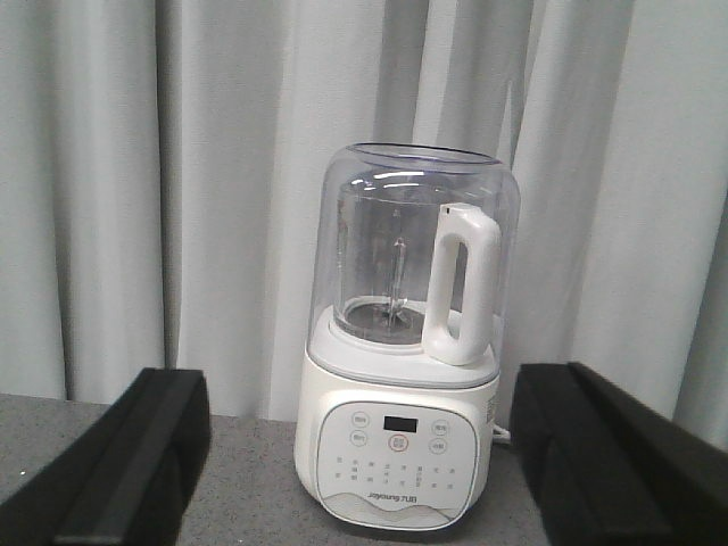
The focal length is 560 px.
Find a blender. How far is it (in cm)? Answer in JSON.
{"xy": [399, 399], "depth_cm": 50.4}
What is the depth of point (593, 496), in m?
0.074
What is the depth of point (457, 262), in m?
0.537
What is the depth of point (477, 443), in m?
0.515
